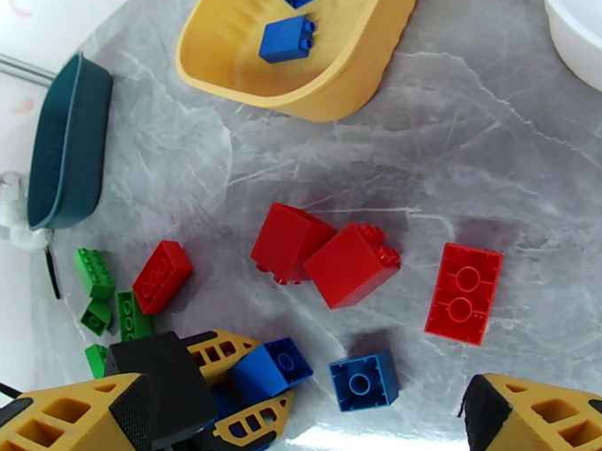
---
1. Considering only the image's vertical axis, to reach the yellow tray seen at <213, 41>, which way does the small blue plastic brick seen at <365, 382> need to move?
up
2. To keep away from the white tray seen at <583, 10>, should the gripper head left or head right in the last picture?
left
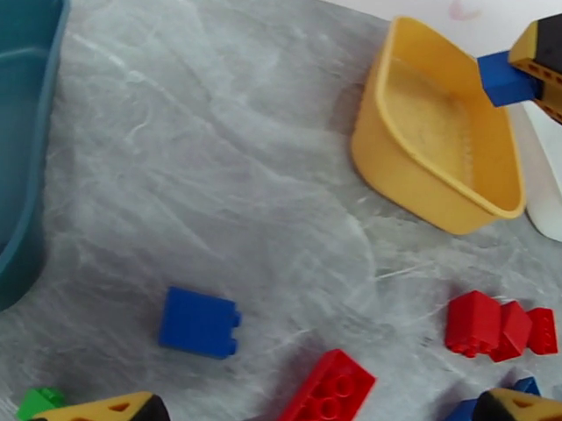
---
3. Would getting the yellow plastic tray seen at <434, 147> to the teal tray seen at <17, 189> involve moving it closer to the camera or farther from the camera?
closer
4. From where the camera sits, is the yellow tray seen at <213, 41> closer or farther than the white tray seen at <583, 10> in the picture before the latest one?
farther
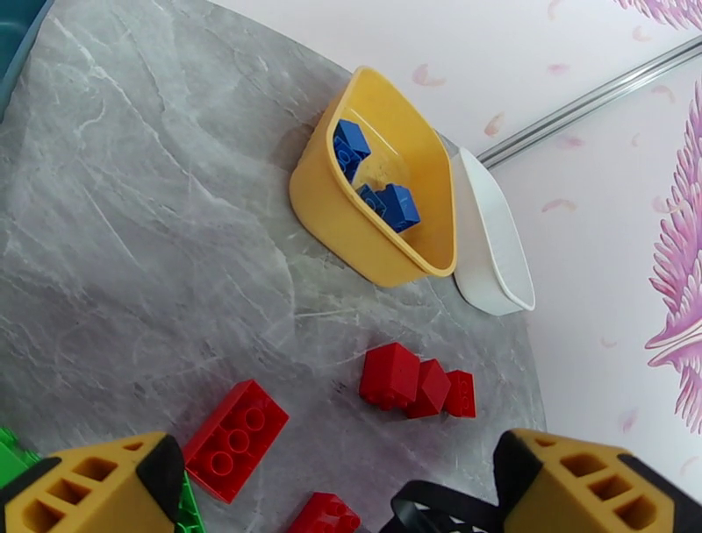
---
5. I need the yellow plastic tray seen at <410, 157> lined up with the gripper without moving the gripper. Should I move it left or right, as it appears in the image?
left
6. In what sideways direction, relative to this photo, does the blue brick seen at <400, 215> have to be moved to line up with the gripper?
left
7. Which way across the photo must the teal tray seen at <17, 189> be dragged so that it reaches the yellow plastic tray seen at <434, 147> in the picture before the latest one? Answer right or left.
right
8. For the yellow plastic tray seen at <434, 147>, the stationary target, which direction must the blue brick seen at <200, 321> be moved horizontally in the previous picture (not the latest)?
right
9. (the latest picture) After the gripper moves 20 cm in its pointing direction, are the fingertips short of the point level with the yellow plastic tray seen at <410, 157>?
yes
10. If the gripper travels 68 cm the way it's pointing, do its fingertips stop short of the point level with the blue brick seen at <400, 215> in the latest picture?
no
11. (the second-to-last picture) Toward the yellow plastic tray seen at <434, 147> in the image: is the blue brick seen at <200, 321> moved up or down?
up
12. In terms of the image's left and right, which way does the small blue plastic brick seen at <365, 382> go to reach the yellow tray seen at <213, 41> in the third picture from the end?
left
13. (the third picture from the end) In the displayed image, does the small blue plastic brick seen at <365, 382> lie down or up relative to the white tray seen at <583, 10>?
down
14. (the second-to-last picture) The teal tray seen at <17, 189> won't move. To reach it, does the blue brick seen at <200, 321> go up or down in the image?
up
